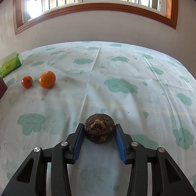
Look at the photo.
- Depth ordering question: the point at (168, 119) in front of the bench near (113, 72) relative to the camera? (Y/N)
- Y
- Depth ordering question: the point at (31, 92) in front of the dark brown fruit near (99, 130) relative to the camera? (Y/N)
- N
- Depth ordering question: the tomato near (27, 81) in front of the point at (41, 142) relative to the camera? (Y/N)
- N
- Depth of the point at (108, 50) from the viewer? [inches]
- 13.3 in
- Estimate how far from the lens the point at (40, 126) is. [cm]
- 12.4 cm
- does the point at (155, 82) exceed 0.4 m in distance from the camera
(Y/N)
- N
